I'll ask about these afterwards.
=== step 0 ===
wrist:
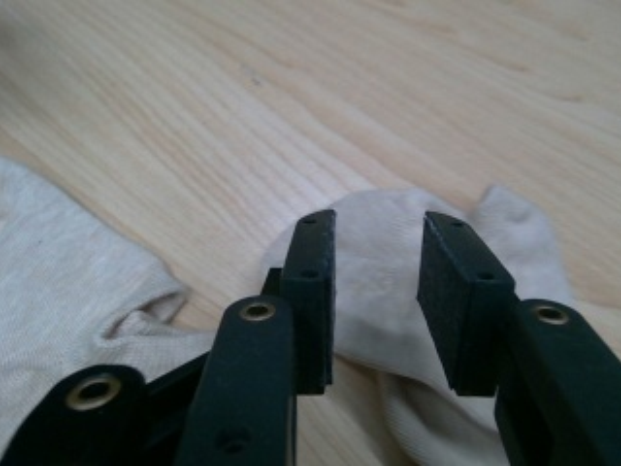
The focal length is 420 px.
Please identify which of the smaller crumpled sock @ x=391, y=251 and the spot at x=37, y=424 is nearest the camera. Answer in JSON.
{"estimate": "spot at x=37, y=424"}
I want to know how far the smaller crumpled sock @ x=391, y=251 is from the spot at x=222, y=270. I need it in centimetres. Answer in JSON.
{"estimate_cm": 5.9}
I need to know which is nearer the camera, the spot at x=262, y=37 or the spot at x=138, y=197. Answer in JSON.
{"estimate": "spot at x=138, y=197"}
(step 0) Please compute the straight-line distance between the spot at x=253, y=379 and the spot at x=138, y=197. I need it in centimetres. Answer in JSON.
{"estimate_cm": 13.0}
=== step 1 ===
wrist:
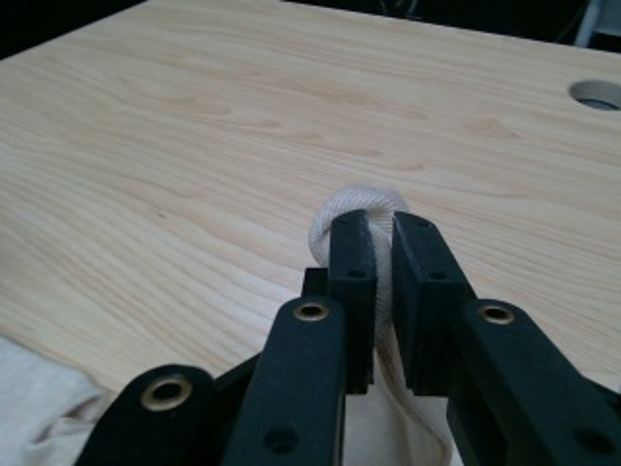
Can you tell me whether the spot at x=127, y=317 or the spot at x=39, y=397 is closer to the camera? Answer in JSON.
{"estimate": "spot at x=39, y=397"}
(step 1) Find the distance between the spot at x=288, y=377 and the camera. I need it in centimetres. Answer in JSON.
{"estimate_cm": 5.7}
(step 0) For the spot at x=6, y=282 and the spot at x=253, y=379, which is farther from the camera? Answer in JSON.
{"estimate": "spot at x=6, y=282"}
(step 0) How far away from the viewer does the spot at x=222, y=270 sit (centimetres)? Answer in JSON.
{"estimate_cm": 15.1}
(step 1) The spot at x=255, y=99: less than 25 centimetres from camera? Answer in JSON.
{"estimate": false}
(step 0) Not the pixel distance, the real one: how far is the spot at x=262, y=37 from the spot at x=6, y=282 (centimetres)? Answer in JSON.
{"estimate_cm": 16.3}
